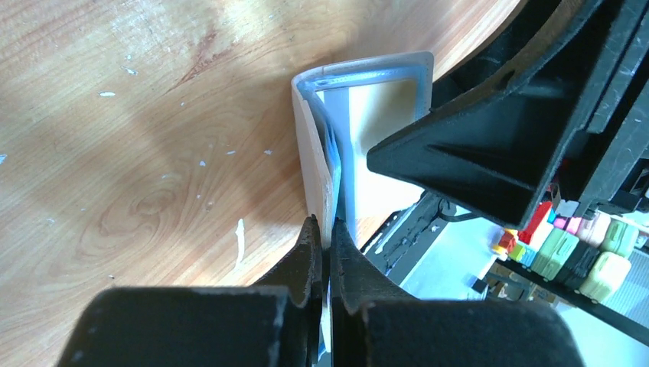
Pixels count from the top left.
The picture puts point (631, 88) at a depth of 10.5 centimetres.
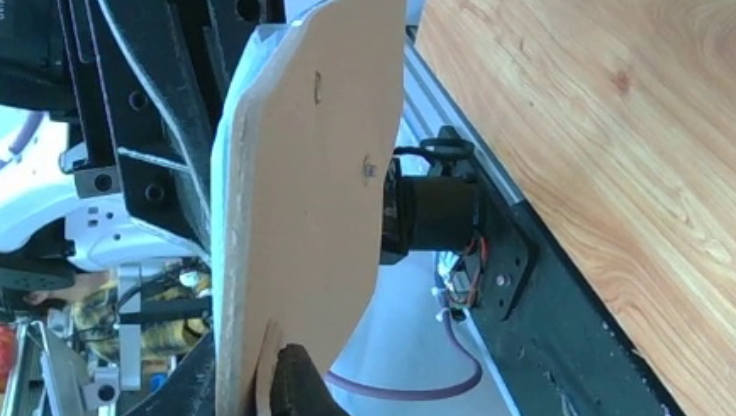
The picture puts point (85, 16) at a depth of 22.6 centimetres.
